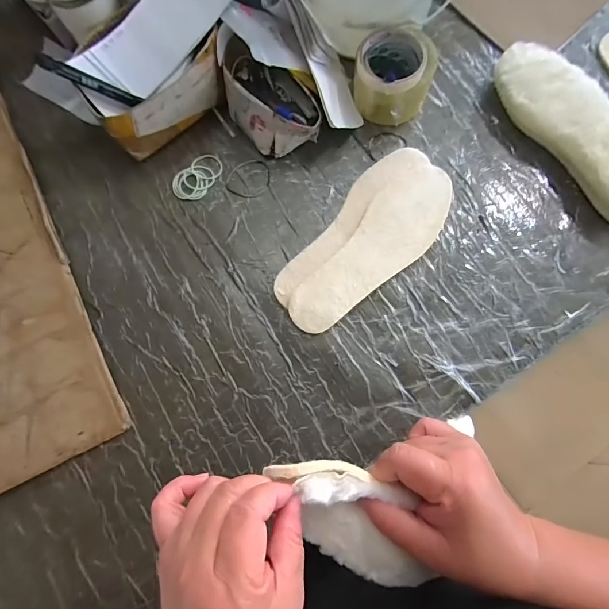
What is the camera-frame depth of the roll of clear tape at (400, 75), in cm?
50.2
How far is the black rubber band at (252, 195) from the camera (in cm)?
52.6
